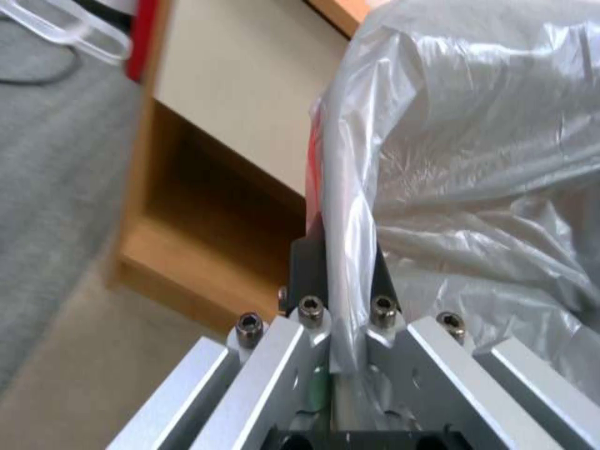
Say which is nearer to the lens: pixel (301, 164) or pixel (59, 205).
Answer: pixel (301, 164)
Say which is nearer to the lens: pixel (103, 430) or pixel (180, 282).
Answer: pixel (103, 430)
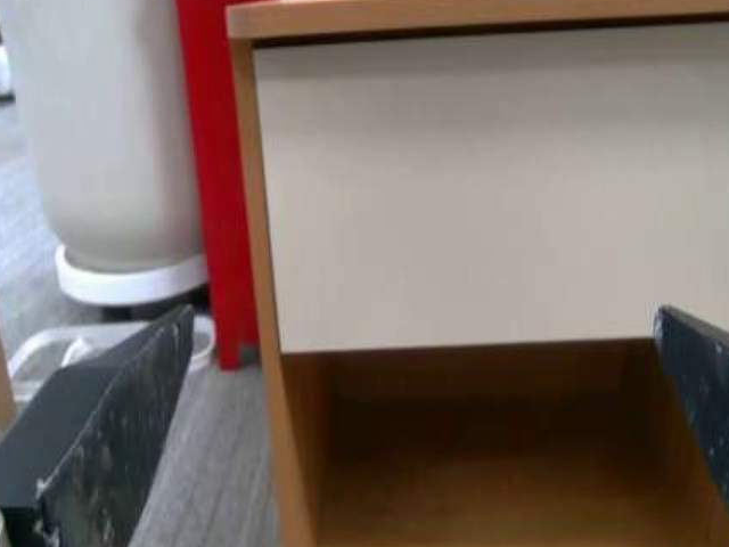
Say which is nearer to the lens: pixel (497, 34) or pixel (269, 500).
Answer: pixel (497, 34)
Say which is nearer to the lens: pixel (226, 285) or pixel (332, 409).
Answer: pixel (332, 409)
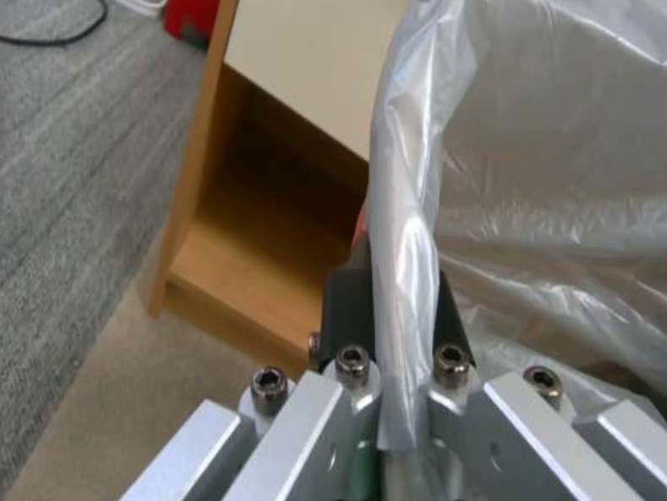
Say which is nearer to the lens: pixel (291, 167) or pixel (272, 293).
Answer: pixel (272, 293)
Say which is nearer to the lens: pixel (400, 153) or pixel (100, 42).
Answer: pixel (400, 153)
